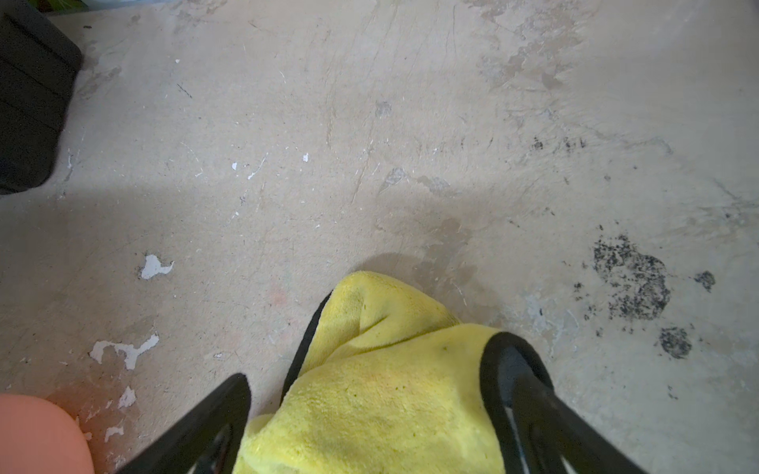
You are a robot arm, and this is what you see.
The gripper is lined up with the cloth at column 383, row 407 once it moves 0.003m to the right and 0.062m down.
Projected onto the approach axis, the distance from the fingertips to the cloth at column 383, row 407 comes to 0.033m.
